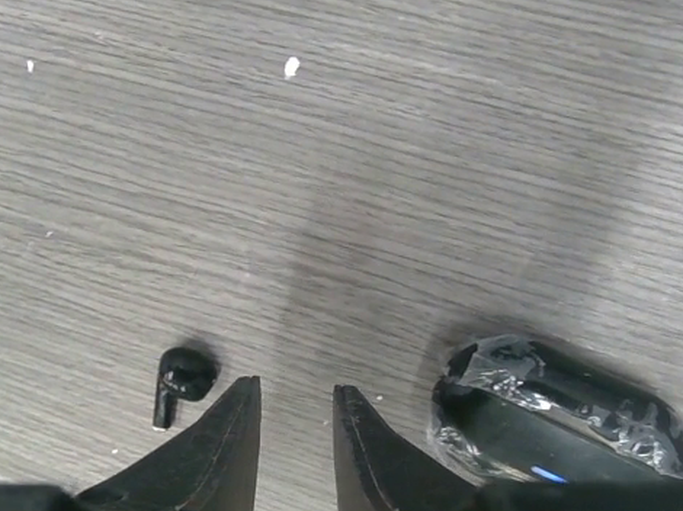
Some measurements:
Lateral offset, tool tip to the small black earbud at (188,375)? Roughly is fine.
Left 0.03 m
